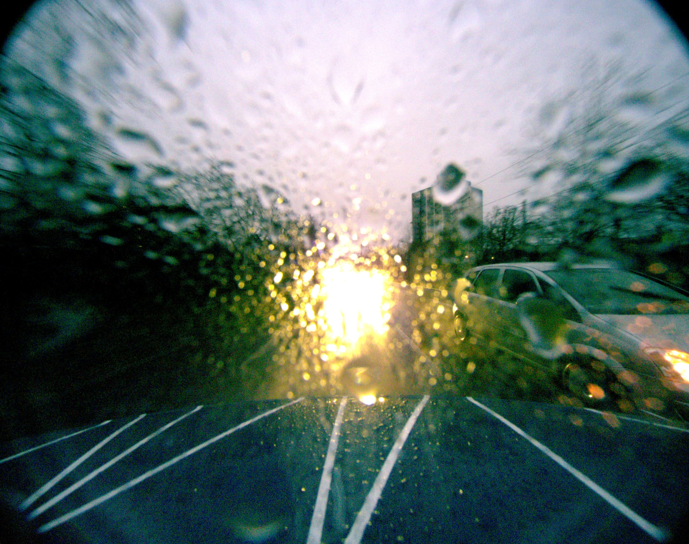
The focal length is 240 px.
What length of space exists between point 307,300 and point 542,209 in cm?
3579

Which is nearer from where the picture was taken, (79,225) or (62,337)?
(62,337)

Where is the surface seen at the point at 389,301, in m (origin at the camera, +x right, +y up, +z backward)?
(2.28, -1.41, -12.62)

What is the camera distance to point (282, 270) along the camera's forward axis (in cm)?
2669

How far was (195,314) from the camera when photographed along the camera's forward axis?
822cm

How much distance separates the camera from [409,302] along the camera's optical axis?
11.7m

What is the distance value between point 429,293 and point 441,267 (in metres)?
54.6

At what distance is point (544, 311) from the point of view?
331 cm

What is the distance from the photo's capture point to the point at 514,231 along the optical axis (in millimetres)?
42022

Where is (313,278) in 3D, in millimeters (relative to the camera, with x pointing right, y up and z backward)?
(-5016, -627, -37101)

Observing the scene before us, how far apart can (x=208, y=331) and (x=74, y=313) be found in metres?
3.27

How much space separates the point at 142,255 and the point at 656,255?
4455 cm

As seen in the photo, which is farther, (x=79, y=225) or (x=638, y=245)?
(x=638, y=245)

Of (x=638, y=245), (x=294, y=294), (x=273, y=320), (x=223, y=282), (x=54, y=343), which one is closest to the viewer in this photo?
(x=54, y=343)

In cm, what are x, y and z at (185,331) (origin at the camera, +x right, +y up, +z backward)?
(-426, -150, -642)

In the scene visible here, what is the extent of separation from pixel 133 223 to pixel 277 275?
12.3 m

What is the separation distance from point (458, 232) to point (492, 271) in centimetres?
1388

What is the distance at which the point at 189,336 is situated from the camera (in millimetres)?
6042

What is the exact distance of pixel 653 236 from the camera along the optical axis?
2659 centimetres

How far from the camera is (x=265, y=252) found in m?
24.2

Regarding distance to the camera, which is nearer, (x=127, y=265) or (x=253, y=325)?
(x=253, y=325)

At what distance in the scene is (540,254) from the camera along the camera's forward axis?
38.6 meters

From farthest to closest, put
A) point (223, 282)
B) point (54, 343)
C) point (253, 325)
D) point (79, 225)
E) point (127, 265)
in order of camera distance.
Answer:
point (223, 282) > point (127, 265) > point (253, 325) > point (79, 225) > point (54, 343)
